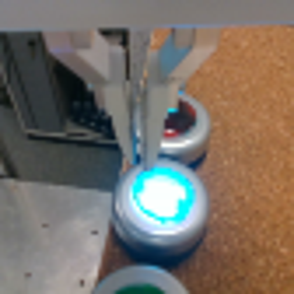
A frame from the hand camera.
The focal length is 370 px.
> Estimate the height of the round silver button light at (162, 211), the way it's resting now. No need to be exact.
about 45 mm
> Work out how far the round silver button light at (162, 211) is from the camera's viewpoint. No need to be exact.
about 239 mm
